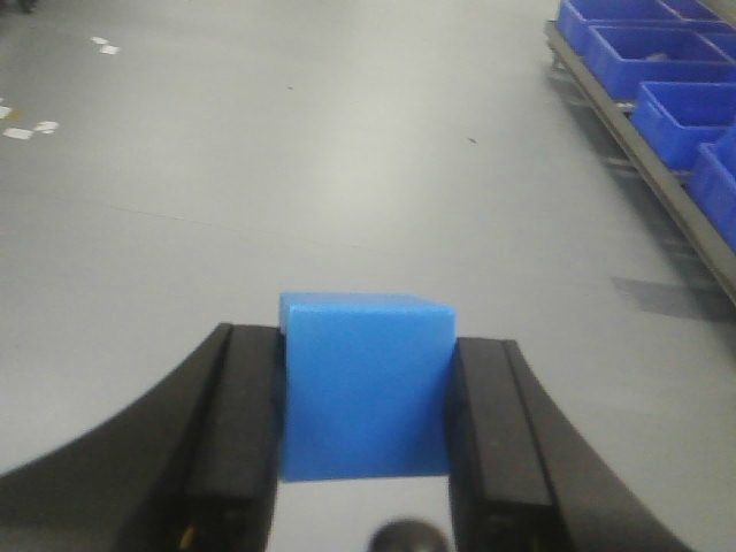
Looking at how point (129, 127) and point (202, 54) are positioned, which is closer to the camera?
point (129, 127)

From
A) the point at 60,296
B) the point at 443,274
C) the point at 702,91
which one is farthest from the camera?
the point at 702,91

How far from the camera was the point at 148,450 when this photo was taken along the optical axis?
76 millimetres

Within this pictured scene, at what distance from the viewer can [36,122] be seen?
67.09 inches

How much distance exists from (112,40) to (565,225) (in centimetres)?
176.9

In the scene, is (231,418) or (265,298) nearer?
(231,418)

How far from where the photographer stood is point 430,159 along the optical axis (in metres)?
2.001

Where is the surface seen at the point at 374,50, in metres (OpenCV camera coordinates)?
(0.086, -0.906, 2.592)

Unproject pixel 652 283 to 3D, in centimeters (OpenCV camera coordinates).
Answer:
(88.2, 9.8, 171.3)

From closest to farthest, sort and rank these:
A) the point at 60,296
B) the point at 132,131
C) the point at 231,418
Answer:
the point at 231,418 → the point at 60,296 → the point at 132,131

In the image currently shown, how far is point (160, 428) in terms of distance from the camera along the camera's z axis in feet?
0.265

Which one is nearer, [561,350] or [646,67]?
[561,350]

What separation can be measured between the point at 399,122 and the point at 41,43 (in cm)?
131.5

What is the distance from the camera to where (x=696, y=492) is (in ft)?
3.872

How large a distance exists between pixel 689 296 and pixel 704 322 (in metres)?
0.103

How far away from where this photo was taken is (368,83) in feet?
7.669

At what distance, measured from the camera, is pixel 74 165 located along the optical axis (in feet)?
5.244

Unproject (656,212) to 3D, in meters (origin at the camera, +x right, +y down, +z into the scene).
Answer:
(1.053, -0.134, 2.022)

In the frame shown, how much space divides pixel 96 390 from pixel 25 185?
667mm

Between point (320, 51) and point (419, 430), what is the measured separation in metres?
2.533

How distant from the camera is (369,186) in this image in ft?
5.914

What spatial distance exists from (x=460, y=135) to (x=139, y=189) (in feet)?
3.872

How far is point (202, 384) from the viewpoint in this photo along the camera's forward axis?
94 mm
